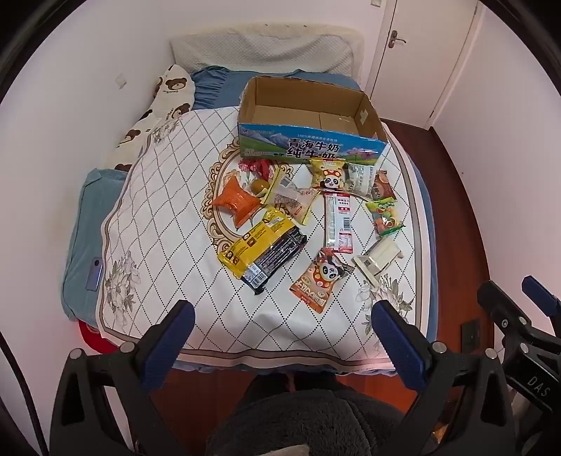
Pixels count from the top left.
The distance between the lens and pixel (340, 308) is thirty-four centimetres.
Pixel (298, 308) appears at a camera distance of thirty-four centimetres.
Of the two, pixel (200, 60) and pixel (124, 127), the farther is pixel (200, 60).
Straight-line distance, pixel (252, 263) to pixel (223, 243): seven centimetres.
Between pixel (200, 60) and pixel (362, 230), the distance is one hundred sixty-four centimetres.
